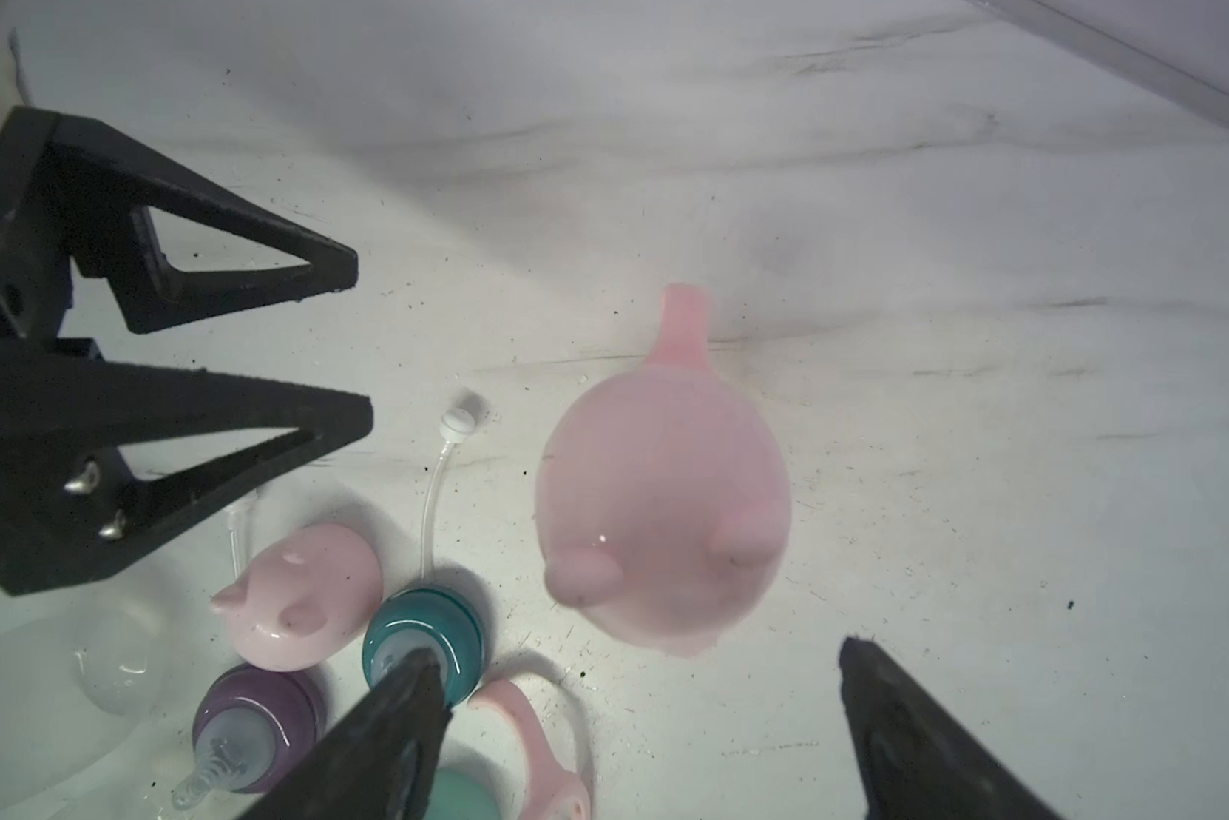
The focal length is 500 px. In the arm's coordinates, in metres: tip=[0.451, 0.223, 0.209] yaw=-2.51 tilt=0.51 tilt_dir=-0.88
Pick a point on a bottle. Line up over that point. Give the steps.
Bottle: at (52, 690)
Where the gripper would land: (650, 502)
Offset right in the image ≈ -0.362 m
Offset up in the image ≈ -0.113 m
Image right, in the arm's axes = (cos(yaw), sin(yaw)) = (cos(-2.51), sin(-2.51)) = (-0.807, -0.590)
Image up, in the arm's axes = (-sin(yaw), cos(yaw)) = (0.590, -0.807)
Move = offset right × image right + offset up × image up = -0.362 × (-0.807, -0.590) + (-0.113) × (0.590, -0.807) = (0.225, 0.305) m
Target = tip + move = (0.451, 0.223) + (0.225, 0.305) = (0.676, 0.528) m
Distance to move = √(0.225² + 0.305²) = 0.379 m
Already lined up (within 0.02 m)? 0.379 ≥ 0.02, so no
